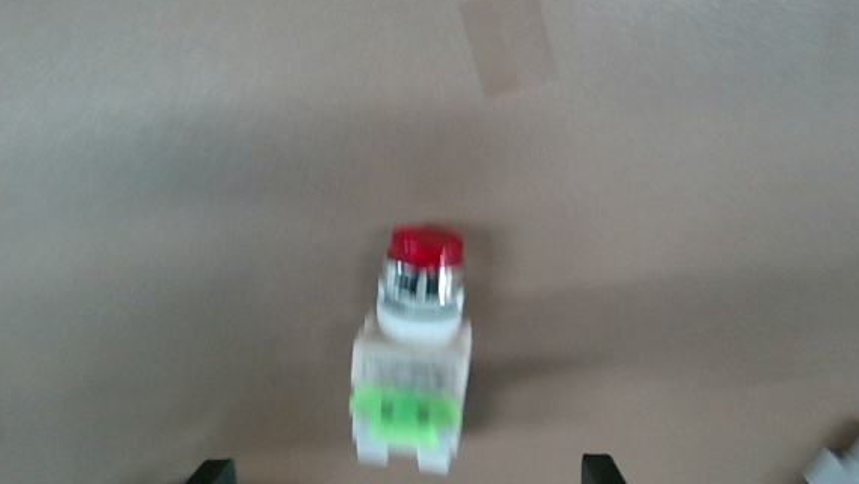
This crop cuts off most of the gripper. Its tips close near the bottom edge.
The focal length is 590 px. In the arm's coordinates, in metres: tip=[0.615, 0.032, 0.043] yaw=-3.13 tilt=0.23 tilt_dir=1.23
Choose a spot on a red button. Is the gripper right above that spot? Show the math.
Red button: at (412, 362)
Going straight down, the gripper lands at: (426, 406)
Gap right in the picture ≈ -0.004 m
Gap up in the picture ≈ 0.015 m
Picture right, in the arm's axes = (cos(yaw), sin(yaw)) = (cos(-3.13), sin(-3.13)) = (-1.000, -0.012)
Picture up, in the arm's axes = (-sin(yaw), cos(yaw)) = (0.012, -1.000)
Move = gap right × picture right + gap up × picture up = -0.004 × (-1.000, -0.012) + 0.015 × (0.012, -1.000) = (0.004, -0.015) m
Target = tip + move = (0.615, 0.032) + (0.004, -0.015) = (0.619, 0.017) m
Length of the move = √(0.004² + (-0.015)²) = 0.016 m
Lined up (within 0.02 m)? 0.016 < 0.02, so yes
